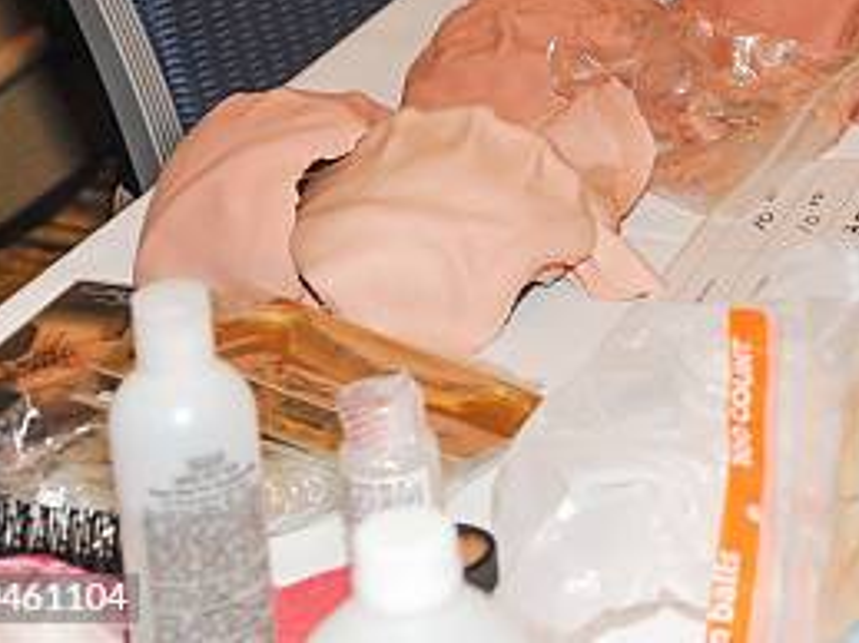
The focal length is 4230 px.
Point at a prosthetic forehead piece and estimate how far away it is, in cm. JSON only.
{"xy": [452, 230], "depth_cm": 207.2}
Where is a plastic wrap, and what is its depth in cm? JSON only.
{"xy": [727, 101], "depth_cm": 230.0}
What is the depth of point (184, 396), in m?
1.706
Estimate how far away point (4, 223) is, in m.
3.954
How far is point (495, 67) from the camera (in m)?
2.255
